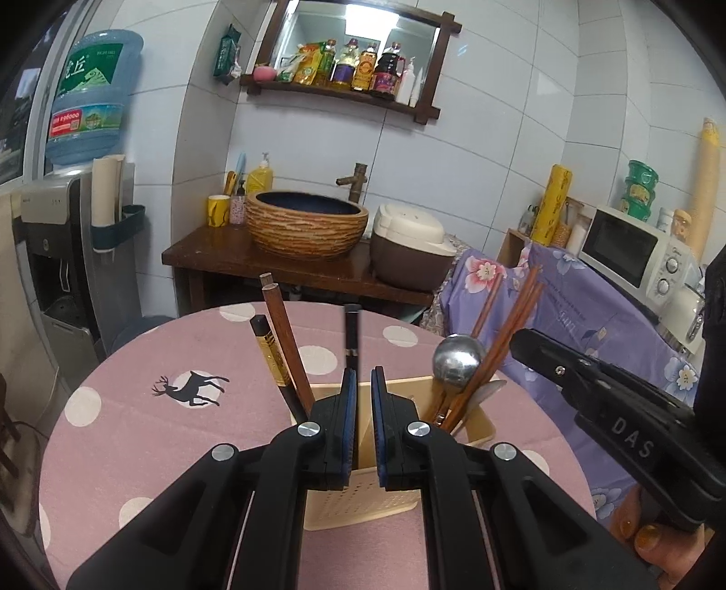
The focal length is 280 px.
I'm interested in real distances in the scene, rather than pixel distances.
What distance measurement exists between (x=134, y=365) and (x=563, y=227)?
1401 millimetres

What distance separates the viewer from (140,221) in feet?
1.845

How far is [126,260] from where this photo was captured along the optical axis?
62.8cm

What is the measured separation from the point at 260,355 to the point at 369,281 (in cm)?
40.0

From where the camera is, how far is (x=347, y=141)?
3.092ft

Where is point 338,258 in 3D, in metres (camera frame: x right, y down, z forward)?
(-0.074, -0.137, 0.818)

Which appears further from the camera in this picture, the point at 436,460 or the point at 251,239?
the point at 251,239

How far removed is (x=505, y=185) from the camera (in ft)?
3.482

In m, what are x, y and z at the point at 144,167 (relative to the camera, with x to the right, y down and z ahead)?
(-0.639, -0.400, 0.546)

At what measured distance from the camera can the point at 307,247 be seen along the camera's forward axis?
2.348ft

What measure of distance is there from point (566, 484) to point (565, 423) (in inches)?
18.01

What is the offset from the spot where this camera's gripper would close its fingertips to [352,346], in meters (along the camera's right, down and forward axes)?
(-0.005, -0.013, 0.008)

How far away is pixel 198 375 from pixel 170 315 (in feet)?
2.087

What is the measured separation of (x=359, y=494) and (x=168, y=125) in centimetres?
89.3

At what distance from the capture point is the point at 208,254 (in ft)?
2.208

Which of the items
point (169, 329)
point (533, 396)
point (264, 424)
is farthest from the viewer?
point (533, 396)

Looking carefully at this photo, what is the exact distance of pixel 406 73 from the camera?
0.742 meters

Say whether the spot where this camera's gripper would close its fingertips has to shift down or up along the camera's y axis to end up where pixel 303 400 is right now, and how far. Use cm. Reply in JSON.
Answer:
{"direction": "down", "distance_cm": 2.1}

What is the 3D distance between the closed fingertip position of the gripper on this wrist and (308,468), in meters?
0.067

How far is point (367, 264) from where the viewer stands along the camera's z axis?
0.838 m

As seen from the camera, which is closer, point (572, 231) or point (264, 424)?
point (264, 424)

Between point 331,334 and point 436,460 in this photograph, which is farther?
point 331,334

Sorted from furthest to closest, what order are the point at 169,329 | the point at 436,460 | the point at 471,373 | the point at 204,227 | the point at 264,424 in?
1. the point at 204,227
2. the point at 169,329
3. the point at 264,424
4. the point at 471,373
5. the point at 436,460

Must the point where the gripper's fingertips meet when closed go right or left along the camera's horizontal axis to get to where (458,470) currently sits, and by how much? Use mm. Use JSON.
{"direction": "right", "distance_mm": 24}

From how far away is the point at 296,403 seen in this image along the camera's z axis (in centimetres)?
14.8

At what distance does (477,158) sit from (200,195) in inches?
43.23

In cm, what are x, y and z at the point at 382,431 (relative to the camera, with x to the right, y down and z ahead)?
(0.6, 3.9, 8.0)
